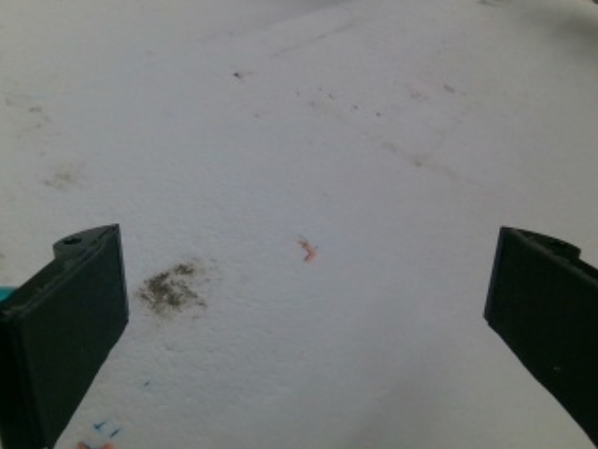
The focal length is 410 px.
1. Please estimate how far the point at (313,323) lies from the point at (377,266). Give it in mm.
approximately 40 millimeters
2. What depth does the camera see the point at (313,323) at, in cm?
approximately 14.6 centimeters
